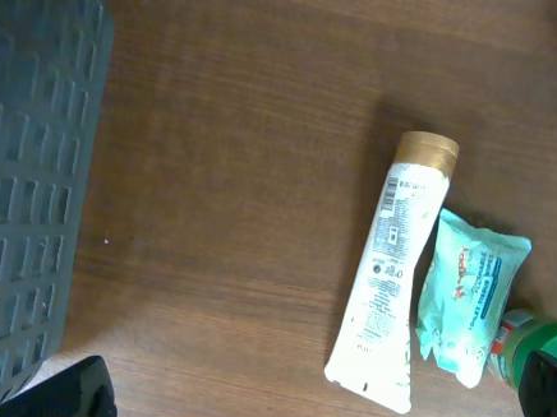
Q: Trimming the image upward from its lower edge, which of the white tan-capped plastic tube or the green wipes packet at (480,255) is the first to be trimmed off?
A: The white tan-capped plastic tube.
Q: If something were placed exactly halfway between the green wipes packet at (480,255) and the white tan-capped plastic tube, would it appear to the right of the green wipes packet at (480,255)?
A: No.
Q: If you rotated the image a full 360 degrees, which side of the white tan-capped plastic tube would the green wipes packet at (480,255) be on, left or right?
A: Right.
